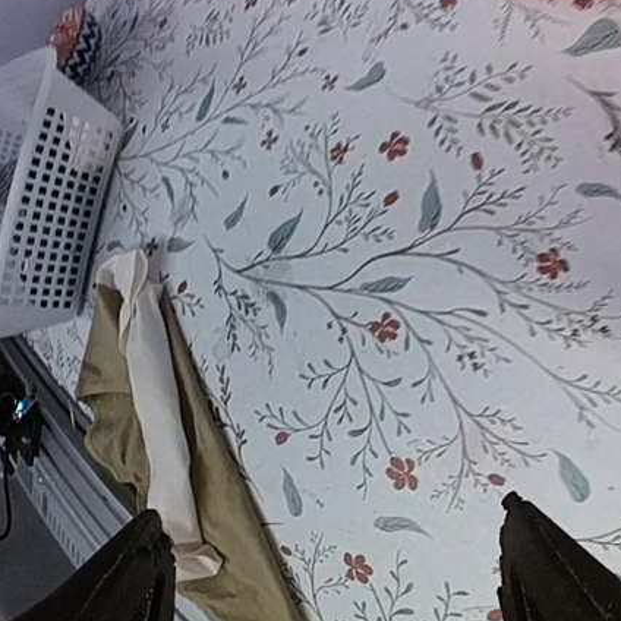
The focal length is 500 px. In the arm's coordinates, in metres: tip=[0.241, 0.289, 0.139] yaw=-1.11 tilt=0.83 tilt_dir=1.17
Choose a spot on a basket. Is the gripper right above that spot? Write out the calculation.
Basket: at (9, 259)
Going straight down, the gripper lands at: (515, 434)
Error right in the image ~ -0.335 m
Error up in the image ~ 0.110 m
Image right, in the arm's axes = (cos(yaw), sin(yaw)) = (cos(-1.11), sin(-1.11)) = (0.445, -0.896)
Image up, in the arm's axes = (-sin(yaw), cos(yaw)) = (0.896, 0.445)
Move = error right * image right + error up * image up = -0.335 * (0.445, -0.896) + 0.110 * (0.896, 0.445) = (-0.051, 0.349) m
Goal = tip + move = (0.241, 0.289) + (-0.051, 0.349) = (0.190, 0.638) m
Distance to move = sqrt((-0.051)**2 + 0.349**2) = 0.353 m
Lined up (within 0.02 m)? 0.353 >= 0.02, so no
